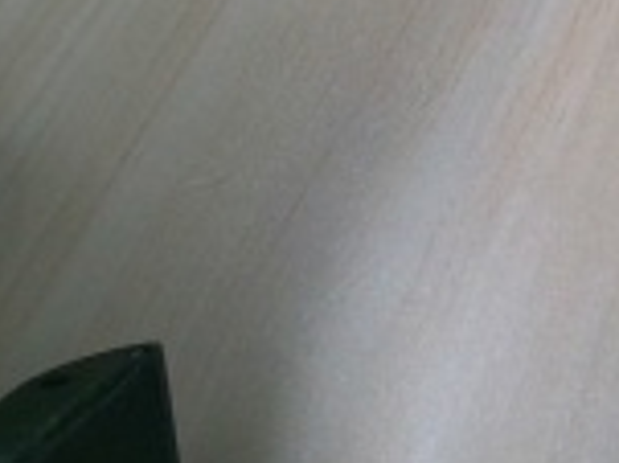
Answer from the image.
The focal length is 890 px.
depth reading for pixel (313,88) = 13 centimeters
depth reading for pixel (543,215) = 11 centimeters
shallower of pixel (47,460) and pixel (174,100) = pixel (47,460)
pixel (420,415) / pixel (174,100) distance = 6 centimeters
